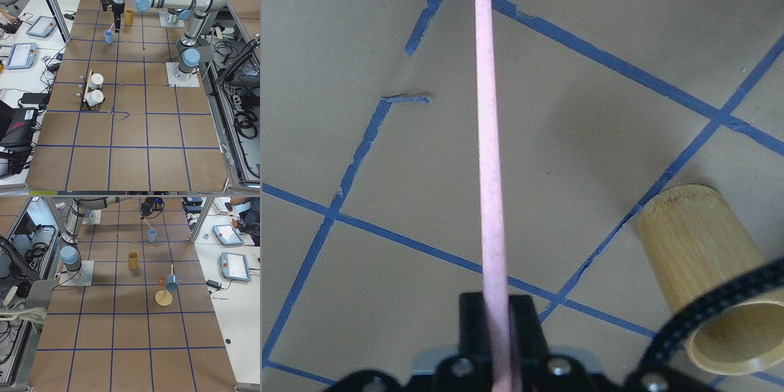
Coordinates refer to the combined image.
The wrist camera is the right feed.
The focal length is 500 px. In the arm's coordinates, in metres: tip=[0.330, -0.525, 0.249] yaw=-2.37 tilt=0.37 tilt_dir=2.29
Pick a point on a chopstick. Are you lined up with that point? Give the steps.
Chopstick: at (487, 123)
Where the gripper would land: (477, 64)
Offset right in the picture ~ -0.001 m
Offset up in the picture ~ 0.047 m, ignoring height (the point only appears below the landing spot because of the viewpoint)
Picture right, in the arm's axes = (cos(yaw), sin(yaw)) = (cos(-2.37), sin(-2.37)) = (-0.717, -0.697)
Picture up, in the arm's axes = (-sin(yaw), cos(yaw)) = (0.697, -0.717)
Move = offset right * picture right + offset up * picture up = -0.001 * (-0.717, -0.697) + 0.047 * (0.697, -0.717) = (0.033, -0.033) m
Target = tip + move = (0.330, -0.525) + (0.033, -0.033) = (0.363, -0.558) m
Distance to move = sqrt(0.033**2 + (-0.033)**2) = 0.047 m
Lined up (within 0.02 m)? 0.047 >= 0.02, so no
